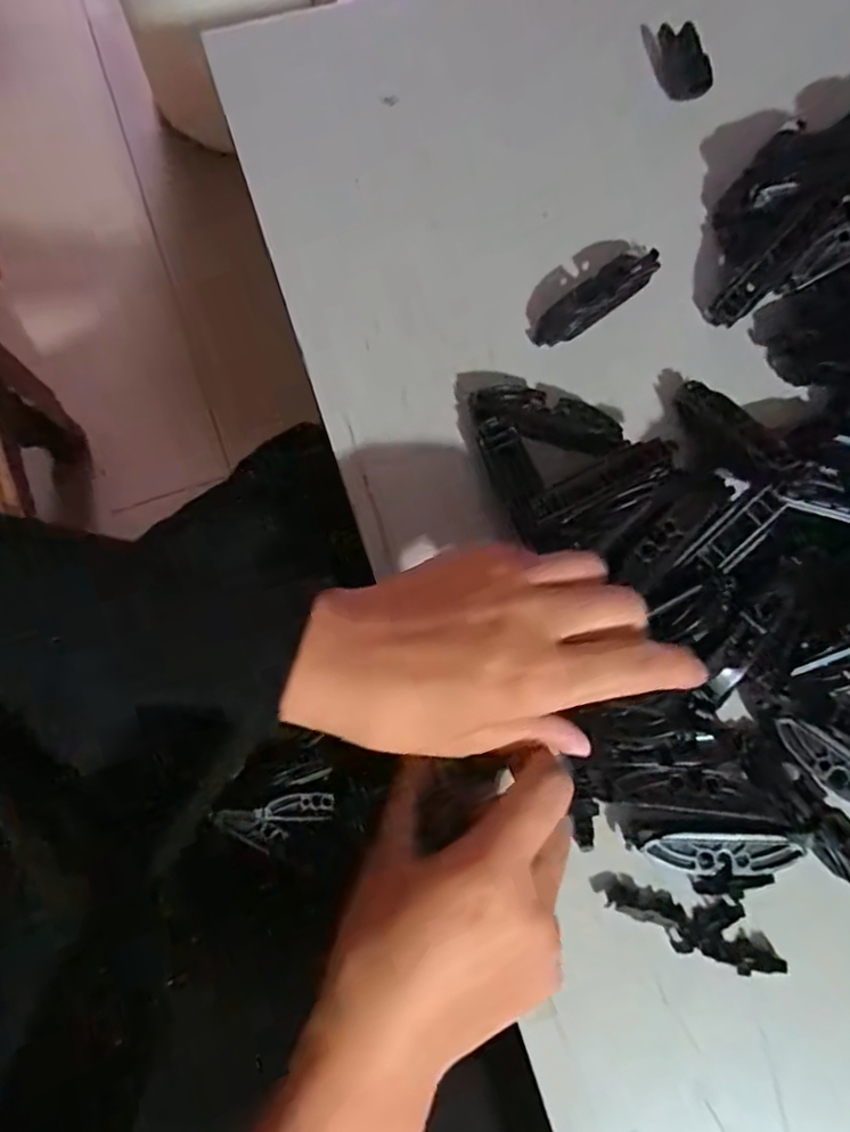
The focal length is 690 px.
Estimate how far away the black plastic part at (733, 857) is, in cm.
30.4
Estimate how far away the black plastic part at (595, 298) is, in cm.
35.6
